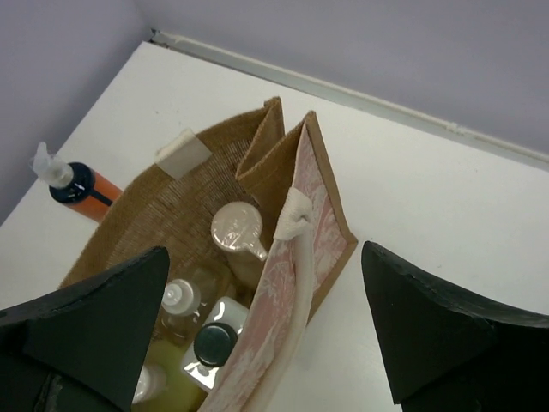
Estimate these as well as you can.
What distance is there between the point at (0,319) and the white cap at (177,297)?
22 cm
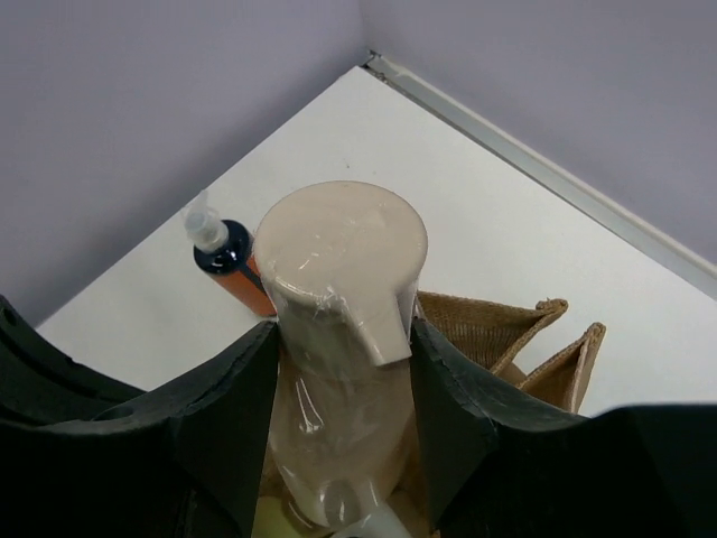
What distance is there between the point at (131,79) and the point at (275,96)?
20 cm
